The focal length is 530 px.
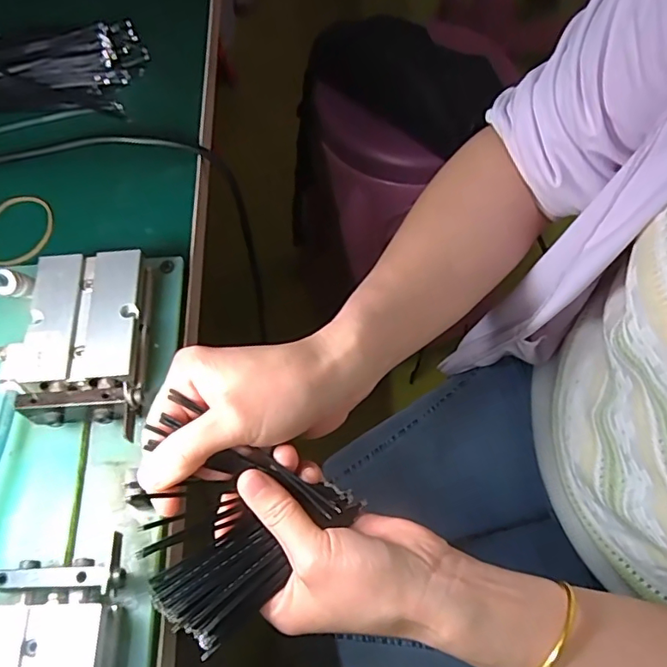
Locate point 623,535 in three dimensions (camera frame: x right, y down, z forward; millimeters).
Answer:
(194, 135, 331)

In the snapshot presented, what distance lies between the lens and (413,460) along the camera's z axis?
47.8 centimetres

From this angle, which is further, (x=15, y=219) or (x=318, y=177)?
(x=318, y=177)

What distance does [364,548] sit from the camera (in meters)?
0.223

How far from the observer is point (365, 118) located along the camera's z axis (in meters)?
0.784

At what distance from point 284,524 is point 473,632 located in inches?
3.82

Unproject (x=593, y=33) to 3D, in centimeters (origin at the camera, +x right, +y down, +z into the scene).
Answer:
(12.4, -13.8, 28.1)

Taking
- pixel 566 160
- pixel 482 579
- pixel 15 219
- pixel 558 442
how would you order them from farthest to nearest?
pixel 558 442 > pixel 15 219 > pixel 566 160 > pixel 482 579

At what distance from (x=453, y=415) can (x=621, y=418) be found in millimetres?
198

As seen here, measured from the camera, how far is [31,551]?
24.6 cm

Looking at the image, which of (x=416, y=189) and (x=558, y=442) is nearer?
(x=558, y=442)

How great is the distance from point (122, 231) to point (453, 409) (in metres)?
0.313

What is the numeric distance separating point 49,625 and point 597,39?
1.170ft

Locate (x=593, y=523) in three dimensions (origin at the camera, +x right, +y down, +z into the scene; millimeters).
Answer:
(185, 135, 353)

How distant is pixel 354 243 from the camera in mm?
811

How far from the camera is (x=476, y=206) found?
1.071 ft

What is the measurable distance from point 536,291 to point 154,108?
287 mm

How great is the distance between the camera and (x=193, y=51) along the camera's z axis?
425mm

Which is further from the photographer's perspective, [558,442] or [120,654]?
[558,442]

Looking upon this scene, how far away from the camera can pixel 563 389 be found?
39.5 centimetres

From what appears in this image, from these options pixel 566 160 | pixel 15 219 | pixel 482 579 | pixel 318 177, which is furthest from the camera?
pixel 318 177

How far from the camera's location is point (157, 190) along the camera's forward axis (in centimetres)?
35.2
